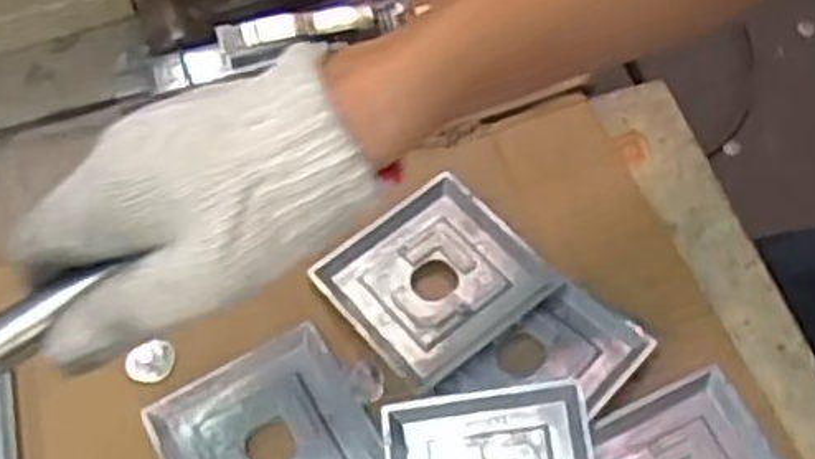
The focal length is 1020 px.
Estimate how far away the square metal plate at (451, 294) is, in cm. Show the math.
Edge pixels: (362, 339), (501, 217)
True size ≈ 9.0 cm
Apparent size = sqrt((501 - 362)^2 + (339 - 217)^2) = 185 px
Distance from the camera = focal length * true size / apparent size = 1020 * 9.0 / 185 = 49.6 cm
